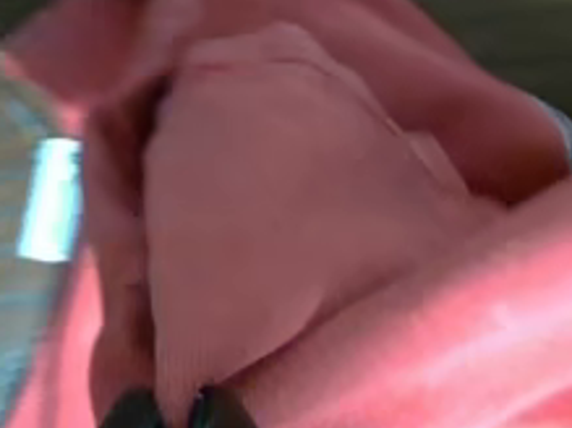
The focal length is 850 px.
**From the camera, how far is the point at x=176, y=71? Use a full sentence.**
Relative to the camera, the point at x=176, y=71 sits at a depth of 0.211 m.

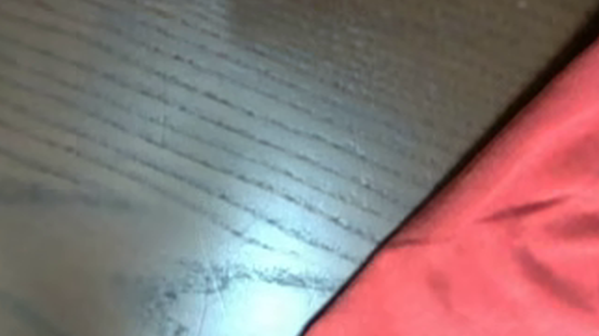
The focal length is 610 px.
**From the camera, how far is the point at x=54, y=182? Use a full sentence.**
Relative to the camera, the point at x=54, y=182 sits at a depth of 0.194 m.

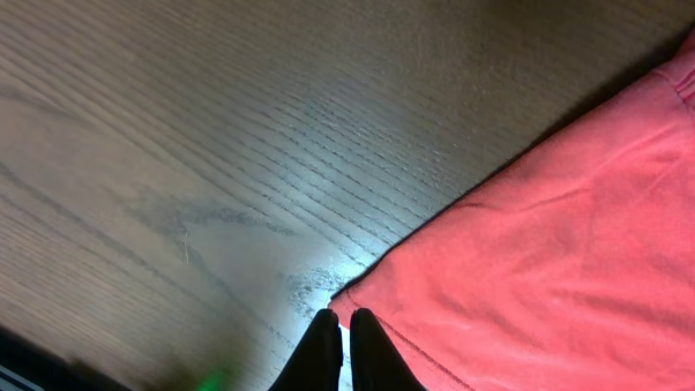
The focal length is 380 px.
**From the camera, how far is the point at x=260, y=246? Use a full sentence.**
Relative to the camera, the point at x=260, y=246 sits at a depth of 0.222 m.

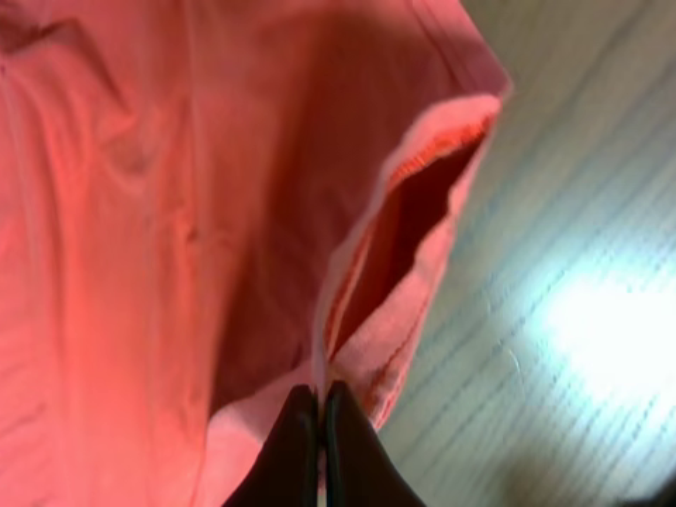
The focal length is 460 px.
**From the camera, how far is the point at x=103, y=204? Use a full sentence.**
Relative to the camera, the point at x=103, y=204 sits at a depth of 0.275 m.

